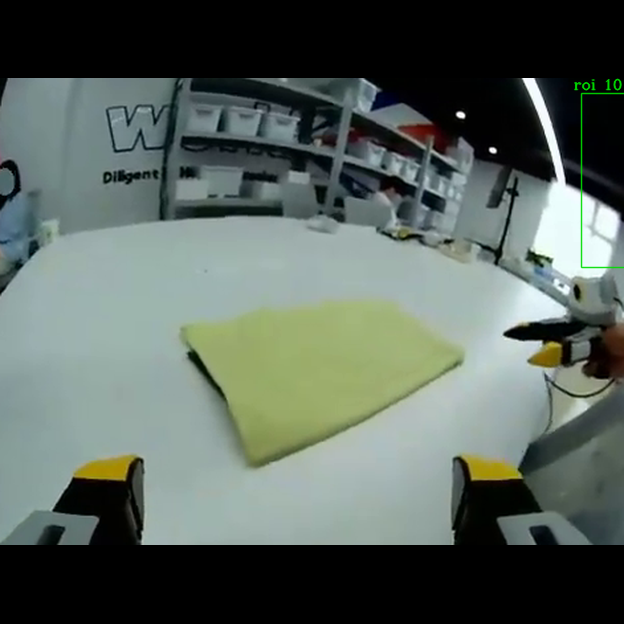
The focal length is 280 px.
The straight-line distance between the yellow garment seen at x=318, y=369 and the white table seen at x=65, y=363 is 30.9 cm.
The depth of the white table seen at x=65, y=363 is 23.1 cm.
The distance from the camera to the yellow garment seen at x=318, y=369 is 32.2 cm.
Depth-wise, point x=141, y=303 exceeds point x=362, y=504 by 19.9 cm.
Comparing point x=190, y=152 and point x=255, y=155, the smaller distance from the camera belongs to point x=190, y=152.
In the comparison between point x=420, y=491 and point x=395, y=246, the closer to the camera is point x=420, y=491.
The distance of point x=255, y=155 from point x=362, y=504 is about 305.3 cm.
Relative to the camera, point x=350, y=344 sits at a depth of 38.4 cm.
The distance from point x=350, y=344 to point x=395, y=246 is 90.3 cm.
